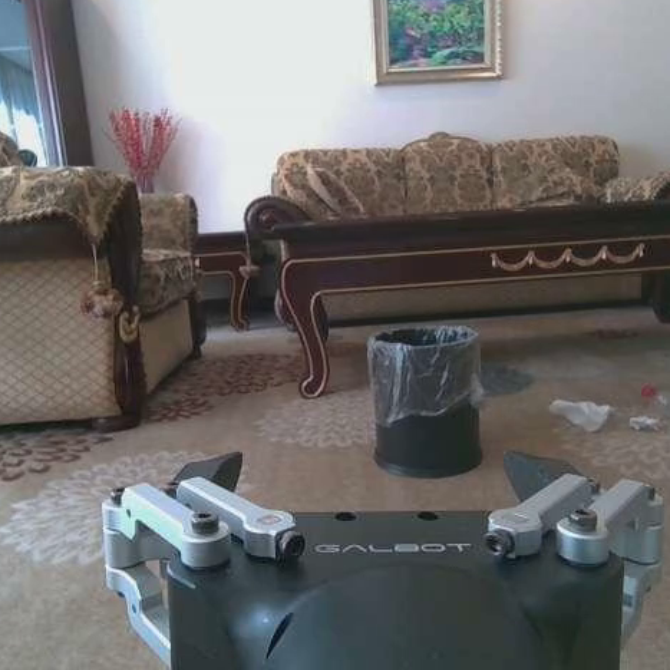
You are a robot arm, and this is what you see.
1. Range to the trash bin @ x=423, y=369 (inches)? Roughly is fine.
Somewhere near 42 in.
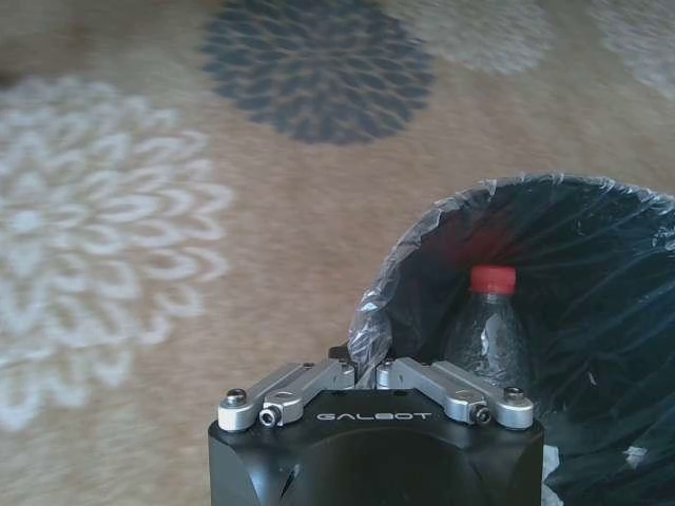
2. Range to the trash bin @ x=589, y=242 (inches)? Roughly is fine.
Somewhere near 9 in.
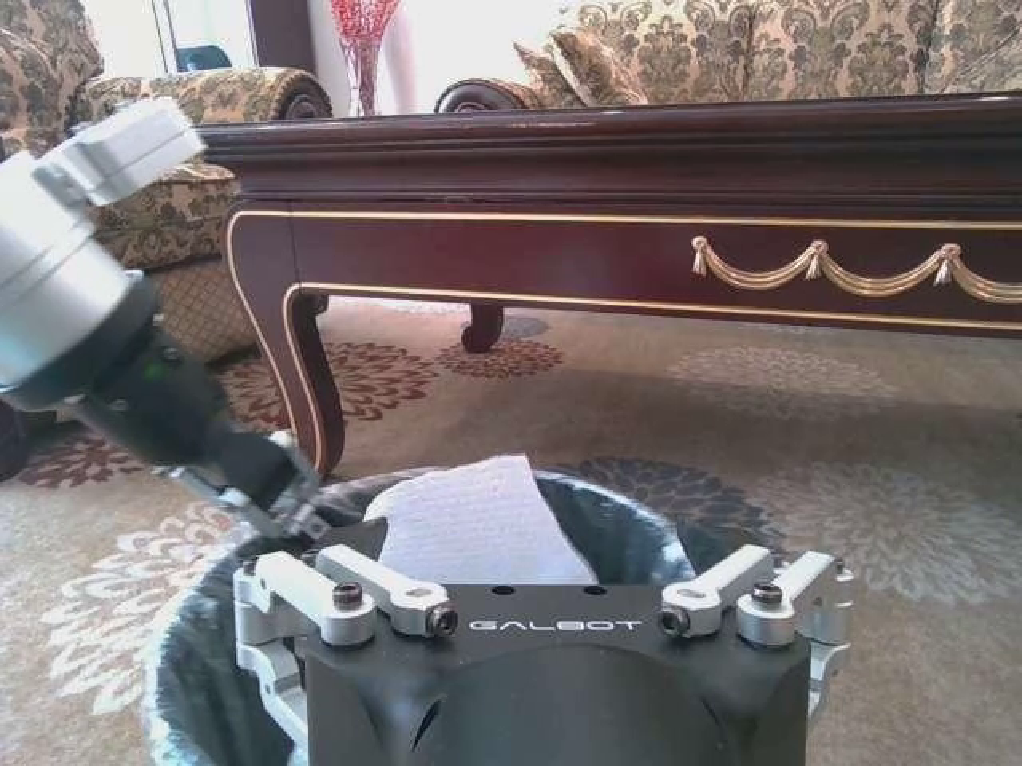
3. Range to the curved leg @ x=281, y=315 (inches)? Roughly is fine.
Somewhere near 33 in.
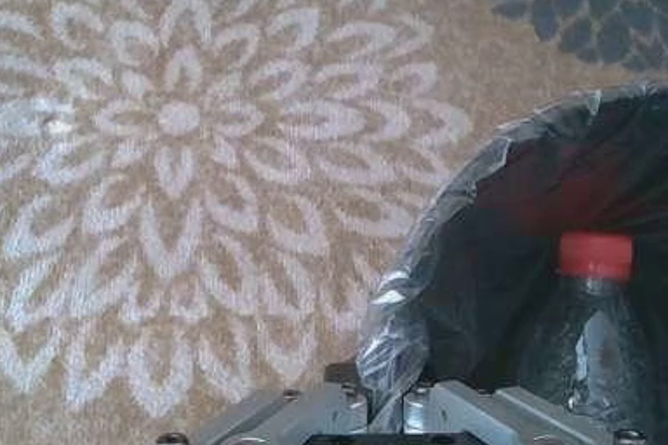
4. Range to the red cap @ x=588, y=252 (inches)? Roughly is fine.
Somewhere near 9 in.
